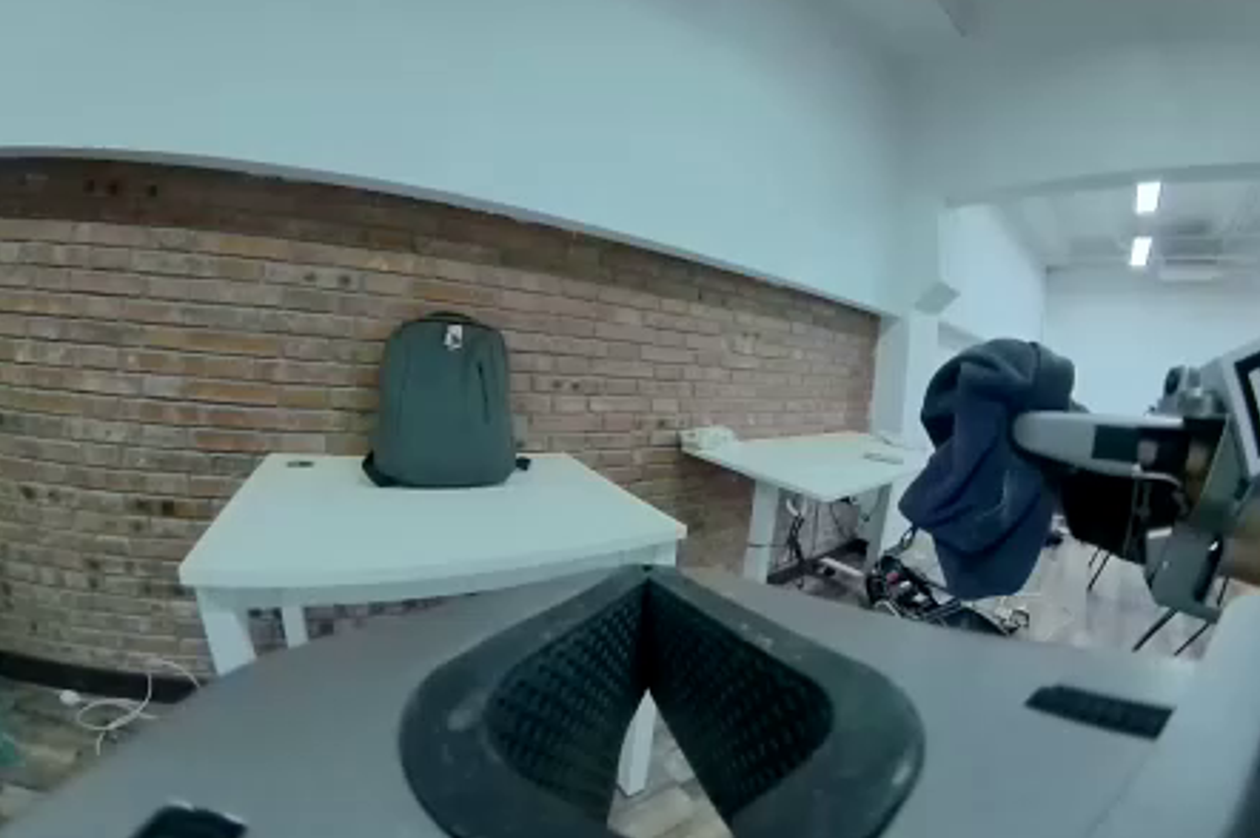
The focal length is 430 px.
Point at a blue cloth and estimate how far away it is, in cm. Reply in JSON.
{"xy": [982, 497], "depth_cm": 22.3}
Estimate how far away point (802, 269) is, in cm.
164.4
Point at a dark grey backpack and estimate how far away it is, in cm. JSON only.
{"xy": [443, 391], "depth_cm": 88.7}
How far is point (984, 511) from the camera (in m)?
0.221
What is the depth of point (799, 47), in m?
1.625
